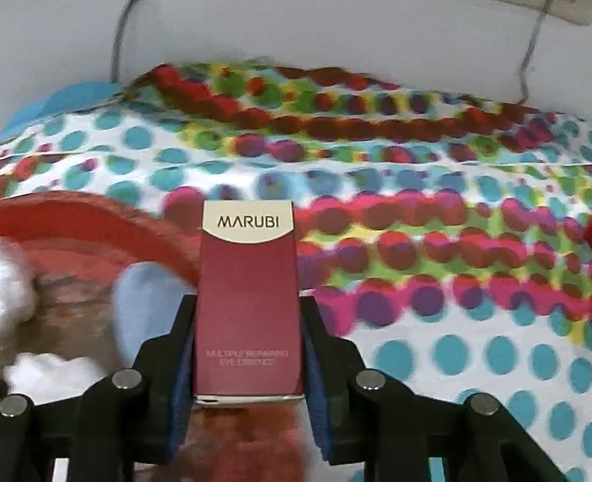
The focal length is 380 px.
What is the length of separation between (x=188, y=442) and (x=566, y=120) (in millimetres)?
441

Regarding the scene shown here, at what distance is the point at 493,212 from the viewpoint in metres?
0.260

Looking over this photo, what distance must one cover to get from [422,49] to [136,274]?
295mm

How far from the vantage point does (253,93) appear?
31.6cm

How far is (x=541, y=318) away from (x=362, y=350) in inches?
4.95

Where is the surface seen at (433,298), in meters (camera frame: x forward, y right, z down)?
(0.220, 0.084, 0.036)

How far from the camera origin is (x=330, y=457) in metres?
0.070

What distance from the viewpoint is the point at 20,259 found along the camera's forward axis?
0.630 feet

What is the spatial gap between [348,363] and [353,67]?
296 mm

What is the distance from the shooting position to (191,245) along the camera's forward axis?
0.192 meters

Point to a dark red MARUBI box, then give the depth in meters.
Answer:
(246, 297), 0.101 meters

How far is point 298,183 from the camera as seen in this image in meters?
0.258

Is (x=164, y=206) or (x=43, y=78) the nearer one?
(x=164, y=206)

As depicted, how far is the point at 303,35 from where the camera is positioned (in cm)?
29.2

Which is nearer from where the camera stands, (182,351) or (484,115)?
(182,351)

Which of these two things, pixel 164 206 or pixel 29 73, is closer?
pixel 164 206

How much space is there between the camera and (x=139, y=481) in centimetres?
15.1

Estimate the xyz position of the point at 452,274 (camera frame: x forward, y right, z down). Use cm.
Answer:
(23.0, 10.1, 2.3)
